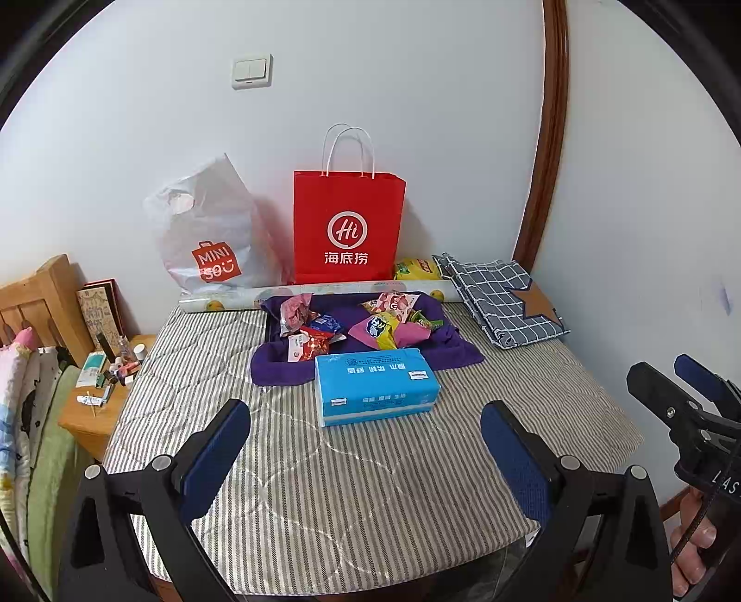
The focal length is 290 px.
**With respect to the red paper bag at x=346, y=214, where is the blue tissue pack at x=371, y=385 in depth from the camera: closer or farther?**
closer

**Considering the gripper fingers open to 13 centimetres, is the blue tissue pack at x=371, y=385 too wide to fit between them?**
no

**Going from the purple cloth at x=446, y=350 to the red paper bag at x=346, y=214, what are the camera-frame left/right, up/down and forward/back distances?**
17.3 centimetres to the left / 27.0 centimetres up / 10.6 centimetres forward

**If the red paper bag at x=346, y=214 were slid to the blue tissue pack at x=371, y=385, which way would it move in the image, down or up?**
down

